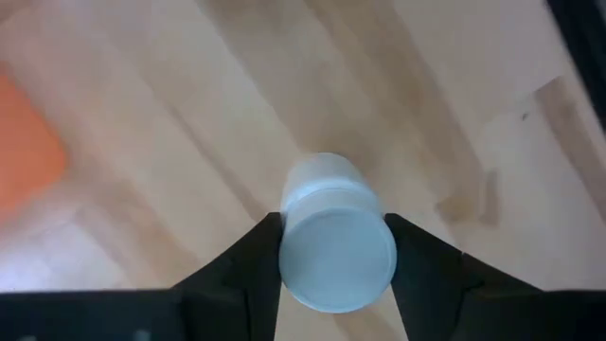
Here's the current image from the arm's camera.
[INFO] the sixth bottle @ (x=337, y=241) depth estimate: 8.9cm
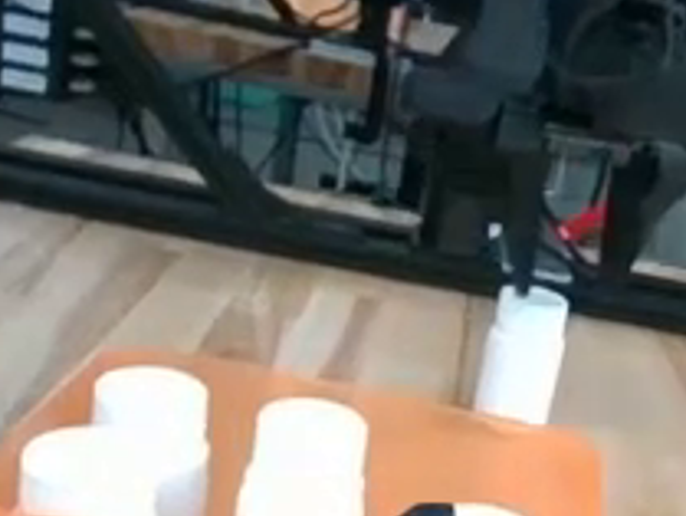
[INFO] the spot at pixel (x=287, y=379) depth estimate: 42.1cm
